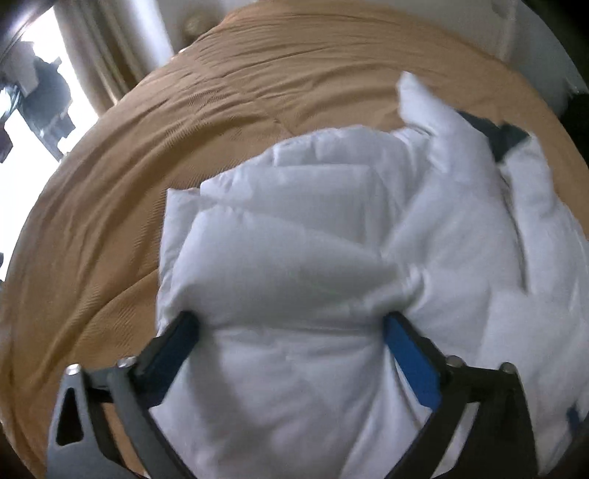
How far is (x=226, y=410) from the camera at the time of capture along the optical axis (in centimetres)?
8.1

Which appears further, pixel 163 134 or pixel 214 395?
pixel 163 134

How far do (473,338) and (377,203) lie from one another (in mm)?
94

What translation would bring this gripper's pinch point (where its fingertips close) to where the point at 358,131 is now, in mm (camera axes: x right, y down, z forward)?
(47, -114, 4)

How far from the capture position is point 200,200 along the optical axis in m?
0.126

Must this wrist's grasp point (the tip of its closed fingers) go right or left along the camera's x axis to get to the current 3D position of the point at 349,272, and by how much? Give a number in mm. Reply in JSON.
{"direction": "right", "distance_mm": 27}

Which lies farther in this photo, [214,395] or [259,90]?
[259,90]

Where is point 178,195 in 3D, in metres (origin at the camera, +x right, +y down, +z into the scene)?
(-0.072, -0.033, 0.131)

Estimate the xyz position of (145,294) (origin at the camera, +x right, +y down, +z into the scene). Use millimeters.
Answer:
(-100, 33, 131)

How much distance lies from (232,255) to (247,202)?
3.1cm

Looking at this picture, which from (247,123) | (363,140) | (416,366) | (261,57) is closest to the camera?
(416,366)

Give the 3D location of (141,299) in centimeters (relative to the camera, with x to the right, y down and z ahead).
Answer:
(-10.3, 3.6, 13.0)

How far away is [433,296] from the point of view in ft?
0.311

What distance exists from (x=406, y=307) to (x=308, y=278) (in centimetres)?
5.2

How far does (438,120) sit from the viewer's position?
0.135 metres

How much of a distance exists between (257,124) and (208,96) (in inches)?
4.85

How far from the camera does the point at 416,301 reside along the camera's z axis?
0.097 metres

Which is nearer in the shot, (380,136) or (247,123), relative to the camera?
(380,136)

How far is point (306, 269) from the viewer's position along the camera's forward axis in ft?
0.325

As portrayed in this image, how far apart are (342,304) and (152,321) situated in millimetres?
118

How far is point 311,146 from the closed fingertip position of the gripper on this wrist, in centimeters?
9.9

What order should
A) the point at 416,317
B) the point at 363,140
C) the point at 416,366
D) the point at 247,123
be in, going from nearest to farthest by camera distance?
1. the point at 416,366
2. the point at 416,317
3. the point at 363,140
4. the point at 247,123

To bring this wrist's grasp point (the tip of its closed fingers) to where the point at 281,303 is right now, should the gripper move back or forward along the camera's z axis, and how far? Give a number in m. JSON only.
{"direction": "back", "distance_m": 0.031}

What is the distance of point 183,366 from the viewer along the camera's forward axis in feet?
0.301

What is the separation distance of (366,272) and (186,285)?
86 millimetres

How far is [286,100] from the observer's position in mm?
215

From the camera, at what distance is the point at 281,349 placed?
3.76 inches
